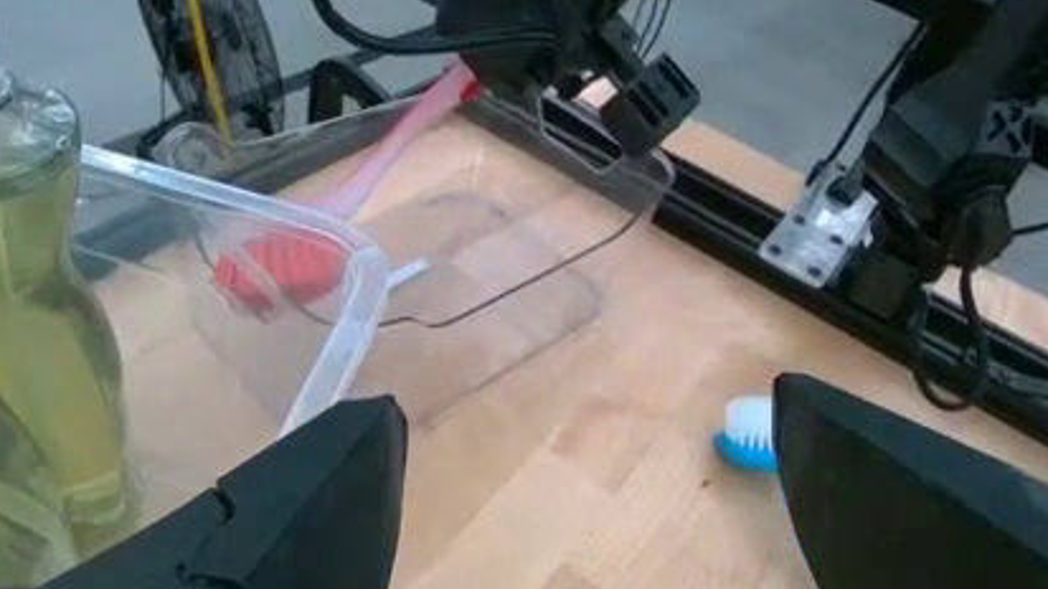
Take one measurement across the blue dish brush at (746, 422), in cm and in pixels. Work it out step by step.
Real span ~ 3.8 cm
Edge pixels: (746, 397), (746, 468)
Span in pixels = 468 - 397 = 71 px
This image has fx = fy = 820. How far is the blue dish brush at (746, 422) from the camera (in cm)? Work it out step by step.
Depth = focal length * real span / span in pixels = 820 * 3.8 / 71 = 43.9 cm
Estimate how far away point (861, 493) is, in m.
0.08
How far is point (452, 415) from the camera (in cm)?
44.8
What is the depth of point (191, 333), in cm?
45.3
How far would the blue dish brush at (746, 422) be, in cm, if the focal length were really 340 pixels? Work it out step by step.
Depth = focal length * real span / span in pixels = 340 * 3.8 / 71 = 18.2 cm
